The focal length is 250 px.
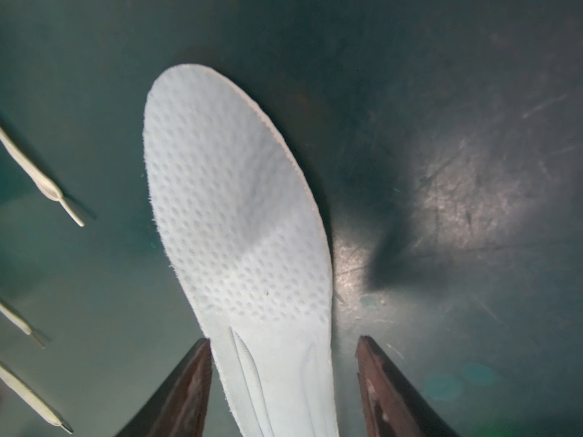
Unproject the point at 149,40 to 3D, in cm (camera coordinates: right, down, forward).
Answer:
(-6.0, -7.0, 9.9)

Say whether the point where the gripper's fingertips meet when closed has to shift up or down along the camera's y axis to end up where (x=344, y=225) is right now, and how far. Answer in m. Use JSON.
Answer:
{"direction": "up", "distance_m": 0.047}

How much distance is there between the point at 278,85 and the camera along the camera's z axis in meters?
0.09

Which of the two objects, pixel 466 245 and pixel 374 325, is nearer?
pixel 466 245

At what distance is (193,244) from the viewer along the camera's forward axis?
0.12 metres

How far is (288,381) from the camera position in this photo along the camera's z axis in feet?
0.47

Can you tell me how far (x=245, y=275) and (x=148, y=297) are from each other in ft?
0.30

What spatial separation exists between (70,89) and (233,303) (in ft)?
0.43

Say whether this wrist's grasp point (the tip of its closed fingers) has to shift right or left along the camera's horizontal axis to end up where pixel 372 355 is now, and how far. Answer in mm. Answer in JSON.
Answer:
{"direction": "right", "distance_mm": 32}

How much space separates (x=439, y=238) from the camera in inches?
3.97

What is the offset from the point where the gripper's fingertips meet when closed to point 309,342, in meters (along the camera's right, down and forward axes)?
(0.014, 0.009, 0.031)

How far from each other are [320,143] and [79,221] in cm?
15.9

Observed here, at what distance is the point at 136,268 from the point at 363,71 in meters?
0.16

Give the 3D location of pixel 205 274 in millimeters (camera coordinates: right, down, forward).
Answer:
(-45, 27, 125)

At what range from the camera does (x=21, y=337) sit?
241mm

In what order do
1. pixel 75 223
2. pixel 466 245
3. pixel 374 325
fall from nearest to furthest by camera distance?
pixel 466 245
pixel 374 325
pixel 75 223

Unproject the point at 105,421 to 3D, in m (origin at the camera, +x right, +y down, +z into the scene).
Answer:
(-0.205, 0.208, 0.259)

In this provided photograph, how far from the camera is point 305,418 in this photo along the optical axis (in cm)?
15.3

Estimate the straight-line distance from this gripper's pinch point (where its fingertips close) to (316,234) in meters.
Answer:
0.05

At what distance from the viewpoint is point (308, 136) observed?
9.7 cm

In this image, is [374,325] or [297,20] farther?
[374,325]

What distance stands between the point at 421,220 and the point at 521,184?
1.25 inches

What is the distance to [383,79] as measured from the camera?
0.280 feet

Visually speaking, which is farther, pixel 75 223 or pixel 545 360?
pixel 75 223

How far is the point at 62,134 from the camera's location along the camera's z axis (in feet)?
0.42

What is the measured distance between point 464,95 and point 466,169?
23 millimetres

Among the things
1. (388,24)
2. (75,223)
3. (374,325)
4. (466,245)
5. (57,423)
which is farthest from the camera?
(57,423)
